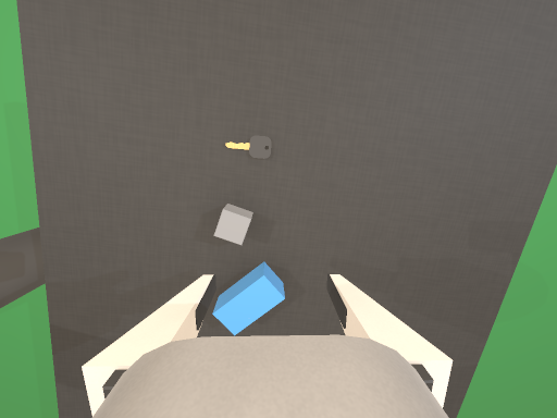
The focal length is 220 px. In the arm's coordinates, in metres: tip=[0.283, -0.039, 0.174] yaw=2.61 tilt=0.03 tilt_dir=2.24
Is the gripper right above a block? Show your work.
Block: pixel (233, 224)
Where the gripper would land: (269, 225)
Error right in the picture ≈ -0.035 m
Error up in the picture ≈ 0.011 m
Picture right, in the arm's axes = (cos(yaw), sin(yaw)) = (cos(2.61), sin(2.61)) = (-0.862, 0.507)
Picture up, in the arm's axes = (-sin(yaw), cos(yaw)) = (-0.507, -0.862)
Move = error right * picture right + error up * picture up = -0.035 * (-0.862, 0.507) + 0.011 * (-0.507, -0.862) = (0.025, -0.027) m
New position = tip + move = (0.283, -0.039) + (0.025, -0.027) = (0.308, -0.066) m
Distance to move = sqrt(0.025^2 + (-0.027)^2) = 0.037 m
Lined up (within 0.02 m)? 0.037 >= 0.02, so no
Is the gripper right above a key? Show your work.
Key: pixel (255, 146)
Where the gripper would land: (269, 225)
Error right in the picture ≈ -0.015 m
Error up in the picture ≈ 0.084 m
Picture right, in the arm's axes = (cos(yaw), sin(yaw)) = (cos(2.61), sin(2.61)) = (-0.862, 0.507)
Picture up, in the arm's axes = (-sin(yaw), cos(yaw)) = (-0.507, -0.862)
Move = error right * picture right + error up * picture up = -0.015 * (-0.862, 0.507) + 0.084 * (-0.507, -0.862) = (-0.030, -0.080) m
New position = tip + move = (0.283, -0.039) + (-0.030, -0.080) = (0.253, -0.119) m
Distance to move = sqrt((-0.030)^2 + (-0.080)^2) = 0.085 m
Lined up (within 0.02 m)? 0.085 >= 0.02, so no
